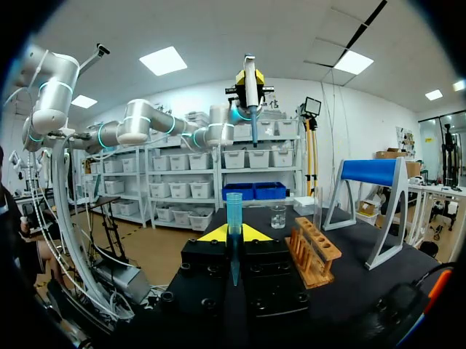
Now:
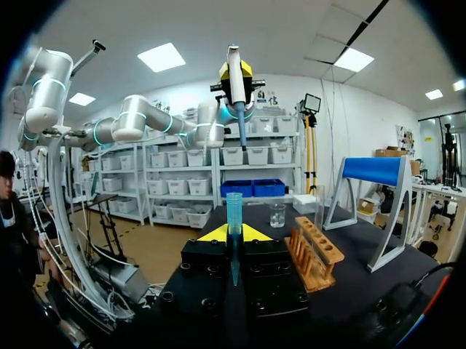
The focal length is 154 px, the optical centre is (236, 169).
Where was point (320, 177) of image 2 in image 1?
[320, 180]
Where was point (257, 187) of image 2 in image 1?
[258, 190]
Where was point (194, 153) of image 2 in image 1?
[195, 156]
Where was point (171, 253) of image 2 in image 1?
[173, 255]
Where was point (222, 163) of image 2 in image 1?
[224, 167]
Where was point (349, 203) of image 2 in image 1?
[349, 205]
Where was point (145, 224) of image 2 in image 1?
[147, 226]
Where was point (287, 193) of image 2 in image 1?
[288, 195]
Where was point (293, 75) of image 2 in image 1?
[293, 79]
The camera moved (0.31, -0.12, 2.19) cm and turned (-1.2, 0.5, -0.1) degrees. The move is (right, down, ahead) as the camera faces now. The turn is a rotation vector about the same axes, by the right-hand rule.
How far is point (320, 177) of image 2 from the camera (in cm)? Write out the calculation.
Match in image 1: (320, 180)
Lens distortion: too large to triangulate
Estimated depth: about 243.5 cm
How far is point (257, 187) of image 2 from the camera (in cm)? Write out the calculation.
Match in image 1: (258, 190)
Lens distortion: small
Corrected for the turn = (258, 190) rotated by (1.2, -0.5, 0.1) degrees = (257, 187)
Shift in x = 257 - 257 = 0 px, too small to triangulate
Estimated depth: about 194.4 cm
